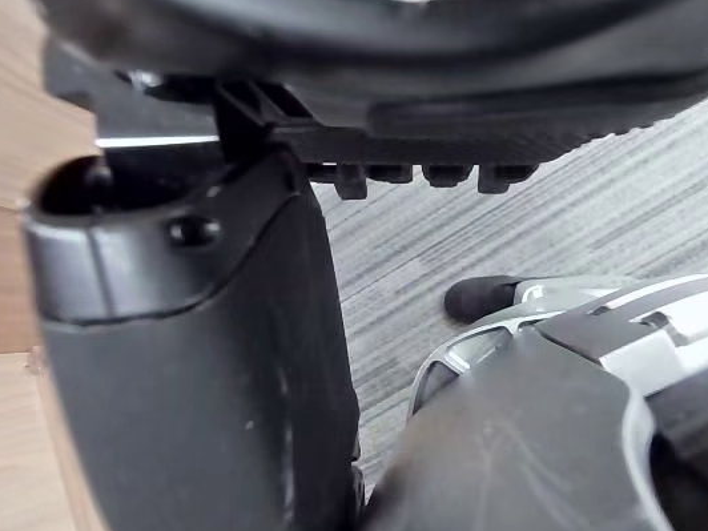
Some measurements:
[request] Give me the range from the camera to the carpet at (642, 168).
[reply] Roughly 0.495 m
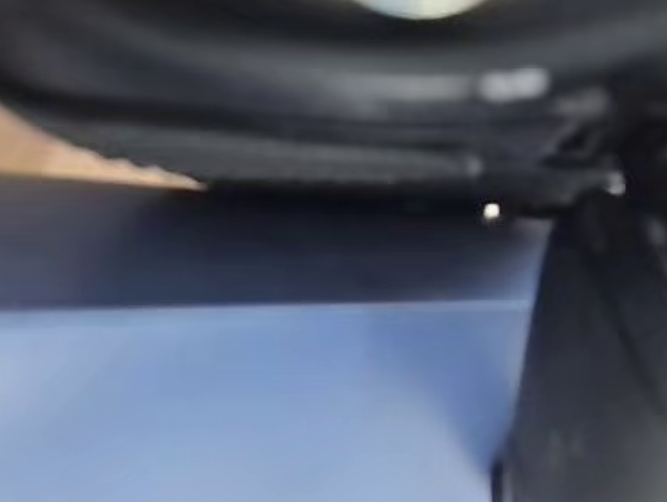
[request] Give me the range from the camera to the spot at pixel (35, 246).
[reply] Roughly 0.078 m
